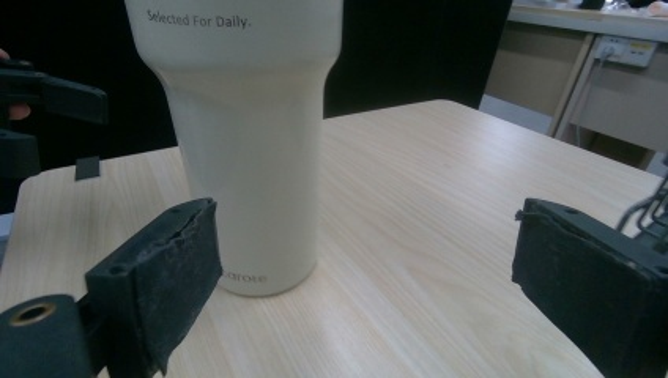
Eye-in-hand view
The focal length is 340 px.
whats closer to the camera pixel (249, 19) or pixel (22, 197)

pixel (249, 19)

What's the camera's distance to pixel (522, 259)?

3.6 in

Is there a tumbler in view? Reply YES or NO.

YES

